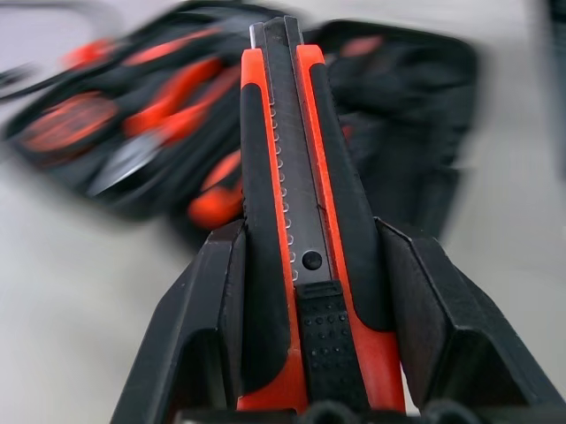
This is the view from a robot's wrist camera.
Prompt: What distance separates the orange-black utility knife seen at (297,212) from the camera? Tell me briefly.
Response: 3.6 inches from the camera.

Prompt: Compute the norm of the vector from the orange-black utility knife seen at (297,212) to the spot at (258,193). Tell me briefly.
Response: ~0.5 inches

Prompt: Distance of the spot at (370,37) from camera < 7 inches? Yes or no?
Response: No

